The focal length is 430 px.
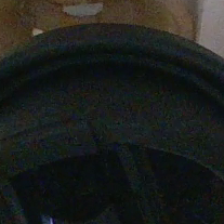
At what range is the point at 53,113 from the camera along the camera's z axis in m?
0.076

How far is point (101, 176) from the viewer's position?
0.249 feet

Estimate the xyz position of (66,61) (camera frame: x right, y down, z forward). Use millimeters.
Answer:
(-9, -10, 86)

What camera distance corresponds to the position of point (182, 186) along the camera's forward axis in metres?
0.077

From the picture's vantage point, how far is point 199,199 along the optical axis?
7.8cm

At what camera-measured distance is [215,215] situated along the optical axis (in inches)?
3.10

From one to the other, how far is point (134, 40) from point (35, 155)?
0.030 meters

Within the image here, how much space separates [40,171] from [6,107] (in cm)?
1.6

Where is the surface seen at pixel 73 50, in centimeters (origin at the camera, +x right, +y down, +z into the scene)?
(-0.8, -1.2, 8.4)

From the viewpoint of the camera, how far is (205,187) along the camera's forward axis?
0.254ft

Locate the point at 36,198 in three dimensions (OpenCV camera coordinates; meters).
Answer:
(-0.014, 0.015, 0.077)

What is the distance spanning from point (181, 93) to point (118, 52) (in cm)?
1.5

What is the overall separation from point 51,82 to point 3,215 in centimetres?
2.7

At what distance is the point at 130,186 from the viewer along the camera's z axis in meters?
0.076

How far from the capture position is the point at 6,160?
72mm

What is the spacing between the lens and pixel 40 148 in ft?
0.234
